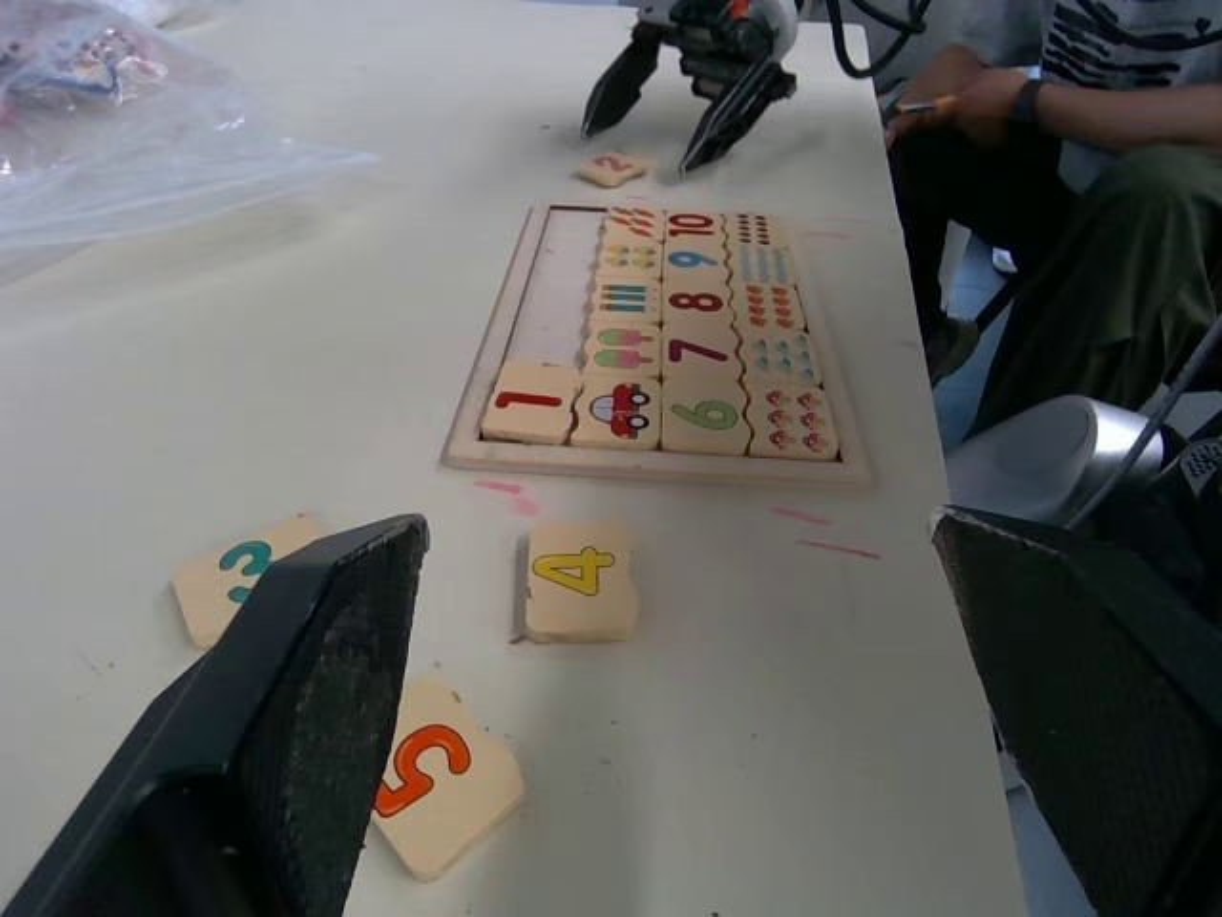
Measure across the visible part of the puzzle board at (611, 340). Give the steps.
Actual size ≈ 13.2 cm
Edges: (486, 334), (835, 352)
Size in the image = √((835 - 486)² + (352 - 334)²) = 349 px
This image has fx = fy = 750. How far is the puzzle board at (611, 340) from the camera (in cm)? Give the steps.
Depth = focal length · actual size / size in the image = 750 · 13.2 / 349 = 28.4 cm
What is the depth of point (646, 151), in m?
0.44
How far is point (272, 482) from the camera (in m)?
0.22
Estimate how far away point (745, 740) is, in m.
0.17
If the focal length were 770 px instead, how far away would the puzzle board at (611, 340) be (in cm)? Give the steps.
Depth = focal length · actual size / size in the image = 770 · 13.2 / 349 = 29.1 cm
